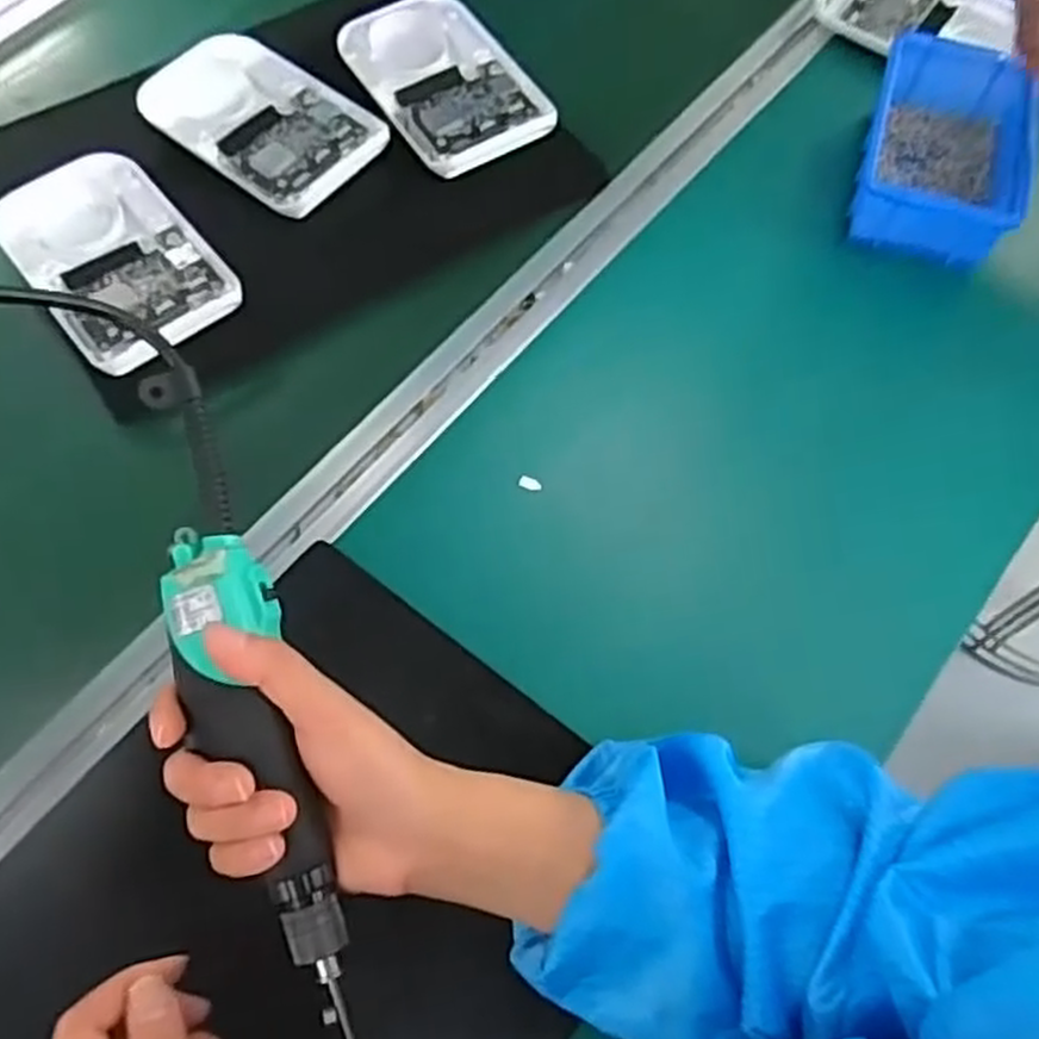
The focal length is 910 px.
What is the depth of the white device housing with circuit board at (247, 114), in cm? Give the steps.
Endpoints: (175, 58), (350, 180)
True size ≈ 13.8 cm
Size in pixels = √((350 − 175)² + (180 − 58)²) = 213 px
Depth = focal length × true size / size in pixels = 910 × 13.8 / 213 = 59.0 cm
